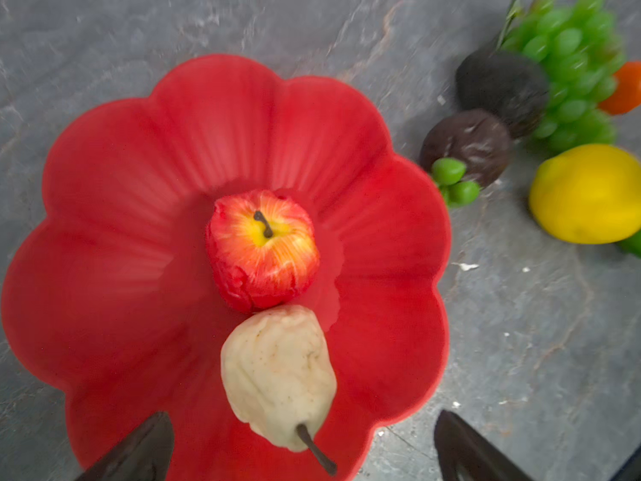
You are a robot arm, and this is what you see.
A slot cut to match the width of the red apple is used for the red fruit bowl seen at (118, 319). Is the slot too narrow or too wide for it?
too narrow
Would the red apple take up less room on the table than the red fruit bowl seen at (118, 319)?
yes
